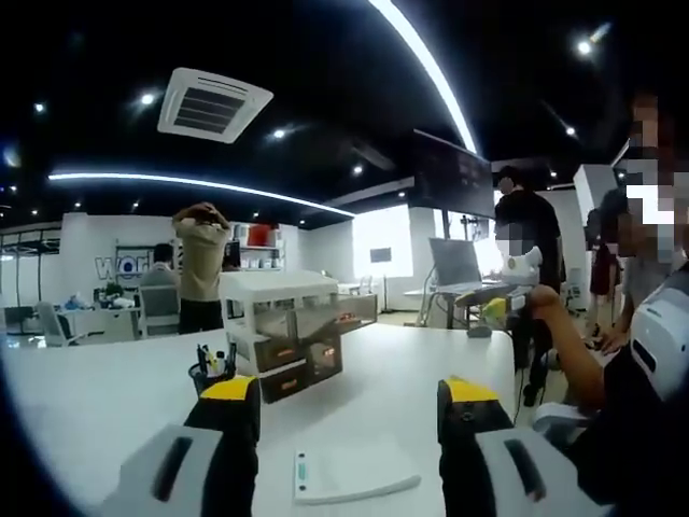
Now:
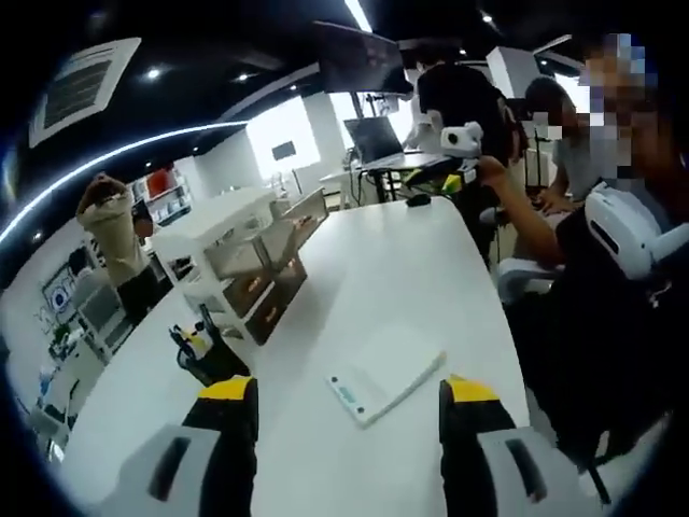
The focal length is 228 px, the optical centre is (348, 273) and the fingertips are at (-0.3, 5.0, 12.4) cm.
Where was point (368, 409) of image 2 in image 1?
[310, 491]
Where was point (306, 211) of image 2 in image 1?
[352, 309]
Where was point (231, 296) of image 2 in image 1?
[260, 351]
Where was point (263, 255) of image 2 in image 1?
[292, 328]
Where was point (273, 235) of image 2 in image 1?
[311, 317]
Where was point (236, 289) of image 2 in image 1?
[267, 348]
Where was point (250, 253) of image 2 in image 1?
[285, 321]
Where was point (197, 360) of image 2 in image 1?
[206, 377]
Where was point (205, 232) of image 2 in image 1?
[261, 289]
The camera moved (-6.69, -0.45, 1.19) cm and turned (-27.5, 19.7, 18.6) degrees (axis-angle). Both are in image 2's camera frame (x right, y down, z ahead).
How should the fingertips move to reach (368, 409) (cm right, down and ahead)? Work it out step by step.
Same point in image 1: (310, 491)
Lens distortion: too large to triangulate
Estimated depth ≈ 22.9 cm
Right of the camera ≈ 2.3 cm
Down from the camera ≈ 15.8 cm
From the fingertips = (right, down, depth) − fingertips = (2.3, 15.8, 22.9) − (-0.3, 5.0, 12.4) = (2.6, 10.8, 10.5) cm
Between the fingers? no
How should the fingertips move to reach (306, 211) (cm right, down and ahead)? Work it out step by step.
Same point in image 1: (352, 309)
Lens distortion: small
With the camera's turn undone = (352, 309) rotated by (27.5, -19.7, -18.6) degrees = (263, 207)
Disparity in x = 263 − 306 = -43 px
Pixels from centre = 263 − 348 = -85 px
Depth = (focal length × move right − pixels from centre × move ahead) / disparity = (228 × (-6.69) − (-85) × 1.19) / (-43) = (-1525.32 − (-101.15)) / (-43) = -1424.17 / (-43) = 33.1 cm
Right of the camera ≈ -6.4 cm
Down from the camera ≈ -9.3 cm
From the fingertips = (right, down, depth) − fingertips = (-6.4, -9.3, 33.1) − (-0.3, 5.0, 12.4) = (-6.1, -14.3, 20.7) cm
Between the fingers? no
